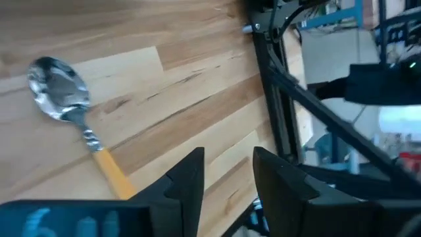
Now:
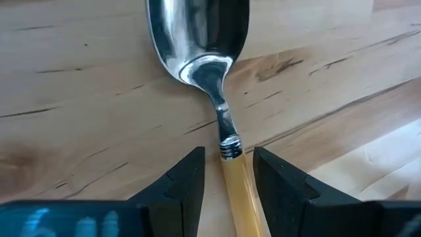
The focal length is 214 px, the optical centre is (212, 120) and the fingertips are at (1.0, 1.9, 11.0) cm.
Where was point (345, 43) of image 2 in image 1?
[154, 87]
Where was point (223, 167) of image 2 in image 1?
[96, 157]
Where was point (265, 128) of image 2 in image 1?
[120, 135]
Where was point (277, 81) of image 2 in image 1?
[119, 111]
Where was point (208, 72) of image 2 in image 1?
[74, 114]
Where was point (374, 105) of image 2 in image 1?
[190, 112]
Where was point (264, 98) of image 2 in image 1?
[113, 121]
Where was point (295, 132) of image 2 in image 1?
[141, 134]
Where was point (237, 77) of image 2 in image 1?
[92, 114]
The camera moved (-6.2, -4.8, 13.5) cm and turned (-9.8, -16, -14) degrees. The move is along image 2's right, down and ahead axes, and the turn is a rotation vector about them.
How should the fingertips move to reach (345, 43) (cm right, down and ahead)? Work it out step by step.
In image 1: (154, 87)
Lens distortion: small
Corrected for the turn = (154, 87) rotated by (9.8, 16, 14) degrees = (228, 44)
Disparity in x = 228 − 345 = -117 px
Pixels from centre = 228 − 212 = 16 px
Depth = (focal length × move right − pixels from centre × move ahead) / disparity = (214 × (-6.2) − 16 × 13.5) / (-117) = (-1326.8 − 216) / (-117) = -1542.8 / (-117) = 13.2 cm
Right of the camera ≈ 8.4 cm
Down from the camera ≈ -4.8 cm
Offset = (right, down, depth) − fingertips = (8.4, -4.8, 13.2) − (1.0, 1.9, 11.0) = (7.4, -6.7, 2.2) cm
Between the fingers? no
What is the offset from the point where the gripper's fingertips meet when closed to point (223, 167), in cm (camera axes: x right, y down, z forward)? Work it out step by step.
In image 1: (96, 157)
Lens distortion: small
Corrected for the turn = (96, 157) rotated by (9.8, 16, 14) degrees = (164, 99)
Disparity in y = 99 − 167 = -68 px
Pixels from centre = 99 − 120 = -21 px
Depth = (focal length × move down − pixels from centre × move ahead) / disparity = (214 × (-4.8) − (-21) × 13.5) / (-68) = (-1027.2 − (-283.5)) / (-68) = -743.7 / (-68) = 10.9 cm
Right of the camera = (x − centre x) × depth / focal length = (223 − 212) × 10.9 / 214 = 0.6 cm
Down from the camera = (y − centre y) × depth / focal length = (167 − 120) × 10.9 / 214 = 2.4 cm
Offset = (right, down, depth) − fingertips = (0.6, 2.4, 10.9) − (1.0, 1.9, 11.0) = (-0.4, 0.5, -0.1) cm
Between the fingers? yes
